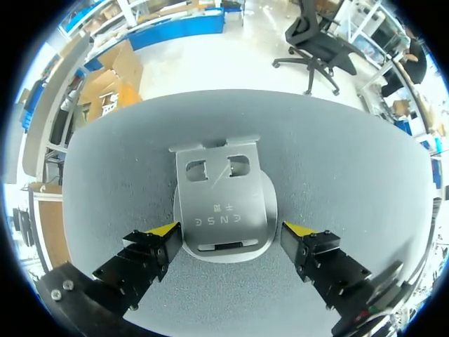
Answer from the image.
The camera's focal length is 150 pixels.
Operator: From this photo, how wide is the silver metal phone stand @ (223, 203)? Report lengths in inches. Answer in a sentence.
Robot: From the image, the width of the silver metal phone stand @ (223, 203) is estimated at 3.4 in.
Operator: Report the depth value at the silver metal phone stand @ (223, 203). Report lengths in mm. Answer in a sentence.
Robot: The distance from the camera to the silver metal phone stand @ (223, 203) is 100 mm.
